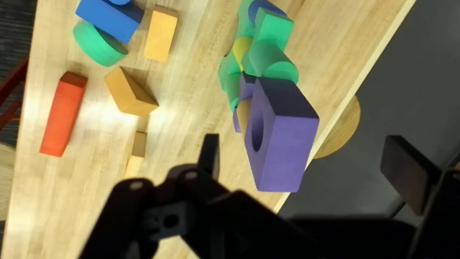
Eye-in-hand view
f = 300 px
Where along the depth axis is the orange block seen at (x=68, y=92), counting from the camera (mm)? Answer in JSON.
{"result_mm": 487}

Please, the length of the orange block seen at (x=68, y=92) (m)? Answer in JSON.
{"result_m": 0.153}

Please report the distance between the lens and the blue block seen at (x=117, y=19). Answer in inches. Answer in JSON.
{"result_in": 16.2}

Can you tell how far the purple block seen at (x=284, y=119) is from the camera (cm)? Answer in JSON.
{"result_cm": 22.3}

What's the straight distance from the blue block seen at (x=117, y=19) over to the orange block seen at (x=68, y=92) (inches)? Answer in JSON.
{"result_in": 6.5}

